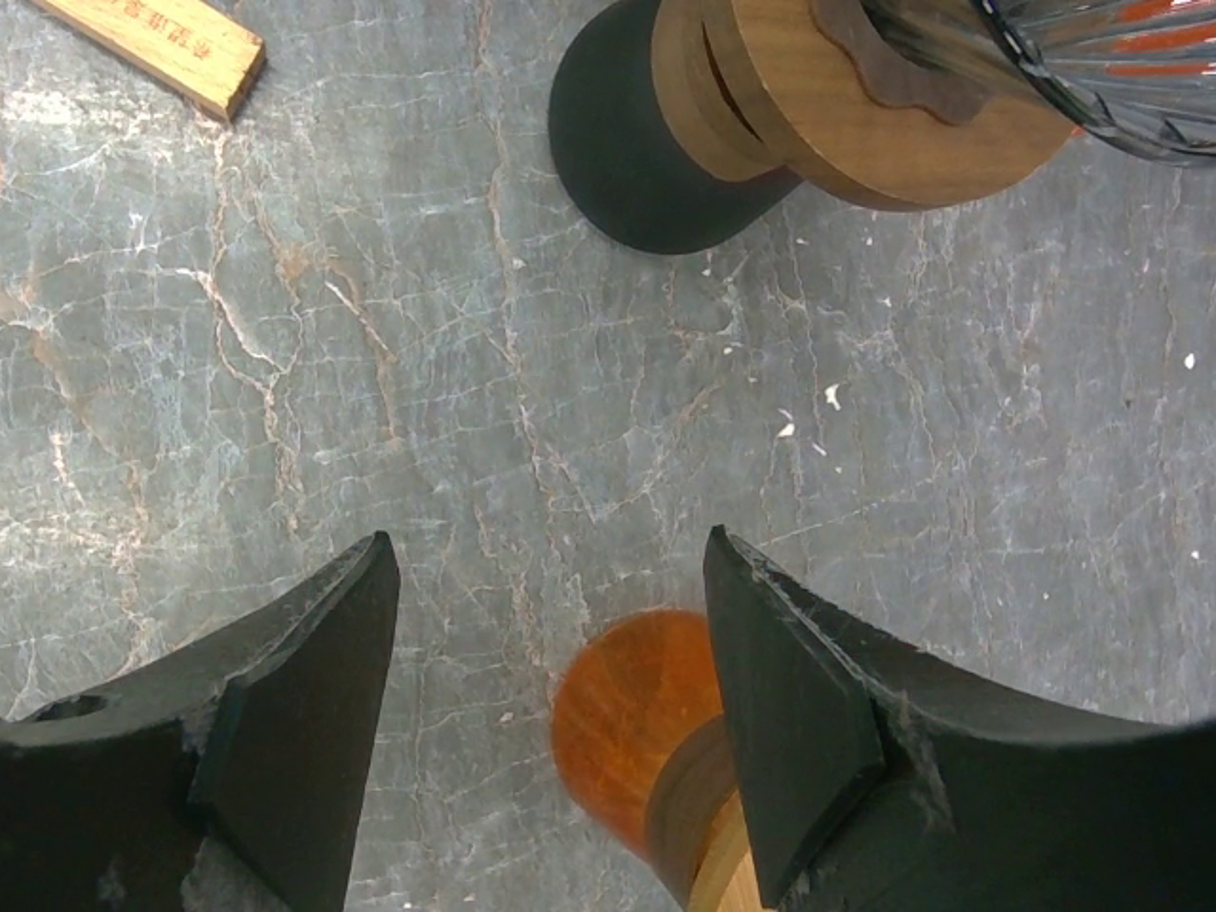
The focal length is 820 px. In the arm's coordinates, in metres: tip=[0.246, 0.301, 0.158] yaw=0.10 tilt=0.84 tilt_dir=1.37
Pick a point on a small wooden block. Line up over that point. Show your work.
Small wooden block: at (173, 37)
Where the gripper would land: (421, 465)
Error right in the image ≈ -0.074 m
Error up in the image ≈ 0.132 m
Image right, in the arm's axes = (cos(yaw), sin(yaw)) = (cos(0.10), sin(0.10)) = (0.995, 0.100)
Image up, in the arm's axes = (-sin(yaw), cos(yaw)) = (-0.100, 0.995)
Move = error right · image right + error up · image up = -0.074 · (0.995, 0.100) + 0.132 · (-0.100, 0.995) = (-0.087, 0.124) m
New position = tip + move = (0.246, 0.301) + (-0.087, 0.124) = (0.159, 0.425) m
Length of the move = √((-0.087)² + 0.124²) = 0.151 m
Lined up before moving (within 0.02 m)? 0.151 ≥ 0.02, so no
